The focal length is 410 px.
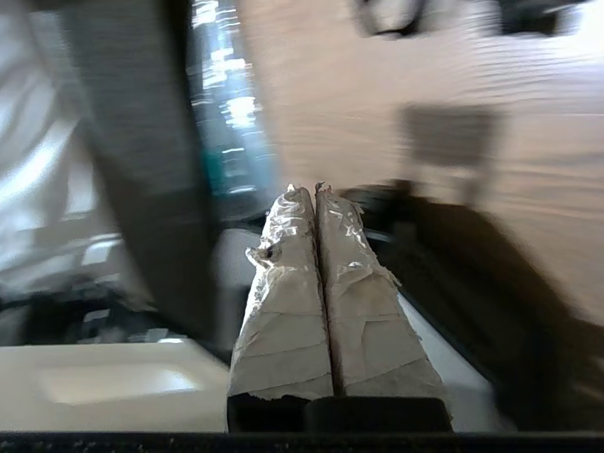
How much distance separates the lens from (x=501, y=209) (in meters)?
0.58

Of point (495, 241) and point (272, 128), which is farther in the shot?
point (272, 128)

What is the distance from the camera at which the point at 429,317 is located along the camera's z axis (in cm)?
42.4

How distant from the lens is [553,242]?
1.806 feet

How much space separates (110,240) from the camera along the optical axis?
731 millimetres

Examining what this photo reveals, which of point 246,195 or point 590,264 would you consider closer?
point 590,264

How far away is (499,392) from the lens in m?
0.41

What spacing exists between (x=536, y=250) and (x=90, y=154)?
2.343ft

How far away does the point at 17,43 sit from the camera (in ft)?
1.92

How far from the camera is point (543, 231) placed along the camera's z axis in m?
0.55

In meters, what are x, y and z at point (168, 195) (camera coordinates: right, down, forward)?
(-0.272, -0.063, 0.811)

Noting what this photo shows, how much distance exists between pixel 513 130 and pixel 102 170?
0.65m

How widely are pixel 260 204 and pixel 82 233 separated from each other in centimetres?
36.0

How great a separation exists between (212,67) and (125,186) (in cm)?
29.9

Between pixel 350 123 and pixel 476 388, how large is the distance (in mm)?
444

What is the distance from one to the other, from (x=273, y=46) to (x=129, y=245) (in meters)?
0.46

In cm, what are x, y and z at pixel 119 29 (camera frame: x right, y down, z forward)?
(-31.9, -34.4, 68.8)

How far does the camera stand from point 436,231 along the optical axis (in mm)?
660

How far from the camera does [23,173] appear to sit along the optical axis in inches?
24.22

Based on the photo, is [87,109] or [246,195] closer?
[87,109]

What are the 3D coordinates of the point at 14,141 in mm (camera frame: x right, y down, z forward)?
(-446, -131, 599)
